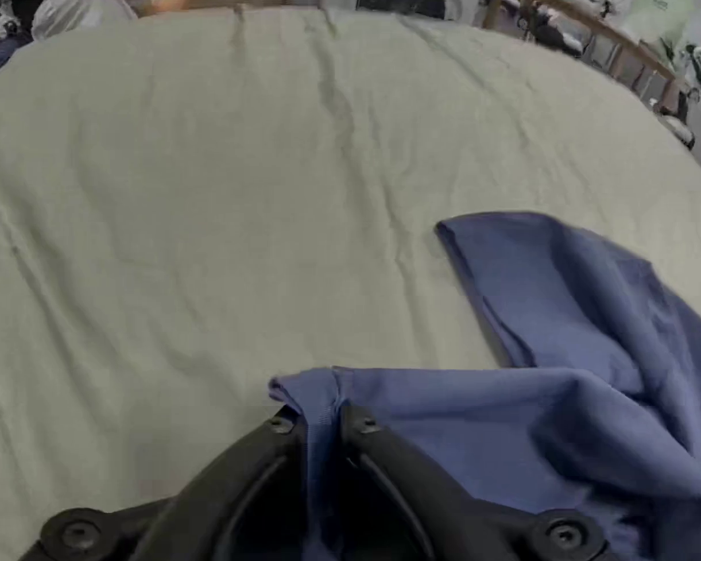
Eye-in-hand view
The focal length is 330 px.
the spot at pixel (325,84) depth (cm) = 29.1
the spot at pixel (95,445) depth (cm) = 10.9
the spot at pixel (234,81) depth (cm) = 27.6
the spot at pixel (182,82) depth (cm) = 26.7
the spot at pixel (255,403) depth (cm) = 13.9
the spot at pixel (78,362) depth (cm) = 12.5
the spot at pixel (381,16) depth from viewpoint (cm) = 48.9
